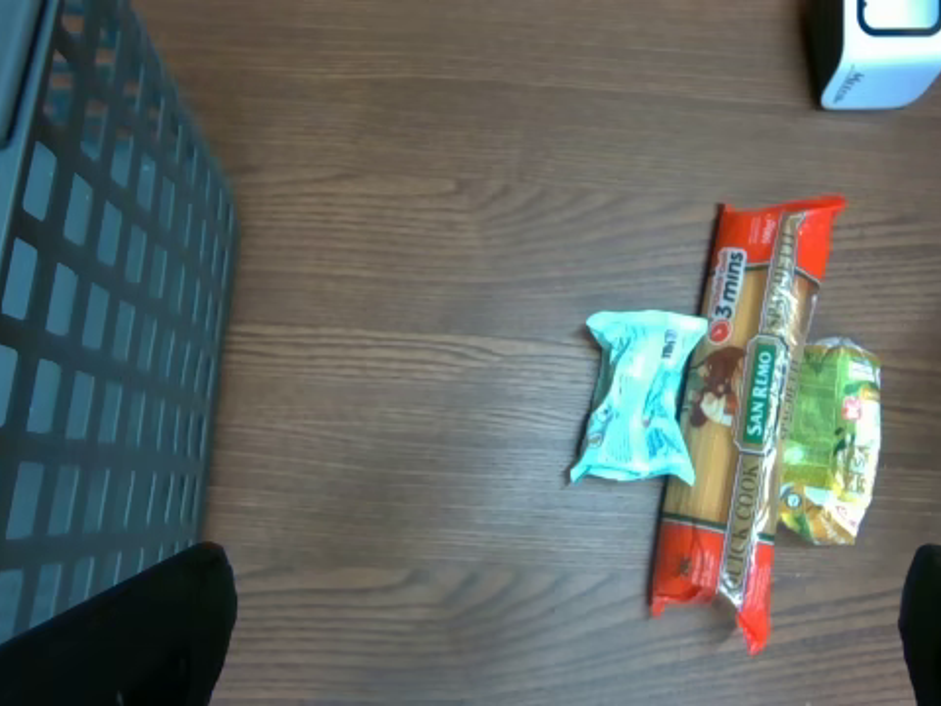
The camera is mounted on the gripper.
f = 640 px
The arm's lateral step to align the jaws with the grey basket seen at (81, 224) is 8 inches left.
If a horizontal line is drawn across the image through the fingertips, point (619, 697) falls below it.
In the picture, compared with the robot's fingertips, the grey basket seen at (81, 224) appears higher.
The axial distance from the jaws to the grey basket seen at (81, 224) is 7 inches.
